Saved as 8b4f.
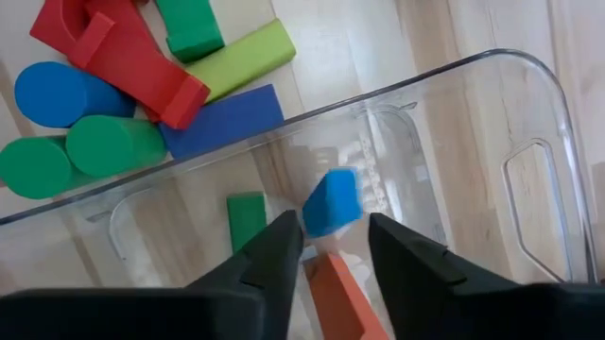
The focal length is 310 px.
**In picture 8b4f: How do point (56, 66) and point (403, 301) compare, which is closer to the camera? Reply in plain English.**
I'd say point (403, 301).

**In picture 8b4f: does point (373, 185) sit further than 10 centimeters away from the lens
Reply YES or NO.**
YES

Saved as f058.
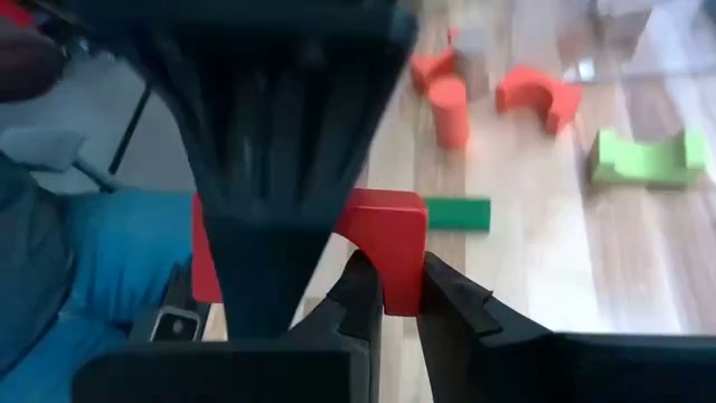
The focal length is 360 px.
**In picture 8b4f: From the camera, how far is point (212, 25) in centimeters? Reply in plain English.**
Roughly 17.2 centimeters.

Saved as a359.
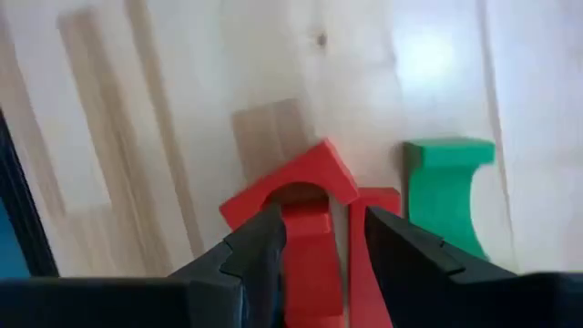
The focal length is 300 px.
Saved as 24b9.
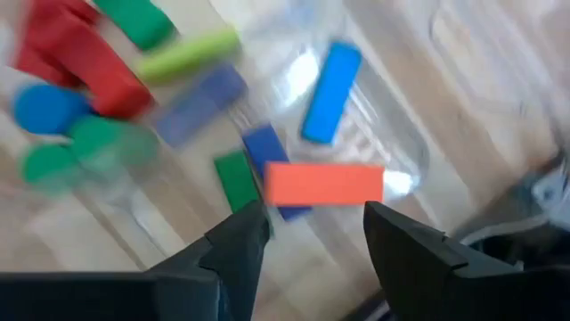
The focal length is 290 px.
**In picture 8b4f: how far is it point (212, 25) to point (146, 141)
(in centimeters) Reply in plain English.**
Somewhere around 7.5 centimeters.

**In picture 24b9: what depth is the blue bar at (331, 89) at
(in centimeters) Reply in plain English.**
Depth: 22.4 centimeters.

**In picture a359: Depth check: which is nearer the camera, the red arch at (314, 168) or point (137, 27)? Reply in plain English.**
the red arch at (314, 168)

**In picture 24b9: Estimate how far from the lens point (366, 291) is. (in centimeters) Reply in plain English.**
The camera is 25.4 centimeters from point (366, 291).

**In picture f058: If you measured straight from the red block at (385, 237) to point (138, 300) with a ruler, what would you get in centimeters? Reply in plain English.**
76.6 centimeters or so.

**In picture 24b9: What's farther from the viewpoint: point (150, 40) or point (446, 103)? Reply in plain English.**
I think point (446, 103).

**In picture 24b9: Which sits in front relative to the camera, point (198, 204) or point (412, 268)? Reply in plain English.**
Point (412, 268) is nearer.

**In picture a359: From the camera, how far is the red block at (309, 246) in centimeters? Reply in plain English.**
I'd estimate 13.7 centimeters.

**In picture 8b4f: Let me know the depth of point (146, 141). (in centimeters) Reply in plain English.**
16.6 centimeters or so.

